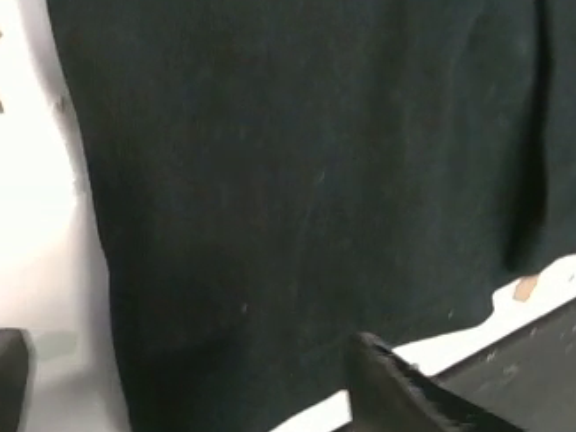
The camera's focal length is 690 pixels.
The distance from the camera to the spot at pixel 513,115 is 9.0 in.
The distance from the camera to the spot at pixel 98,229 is 5.9 in.
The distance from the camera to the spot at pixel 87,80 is 5.4 in.
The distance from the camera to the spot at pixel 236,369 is 6.9 in.
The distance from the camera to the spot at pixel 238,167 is 6.5 in.
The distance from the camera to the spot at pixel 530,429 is 10.9 in.
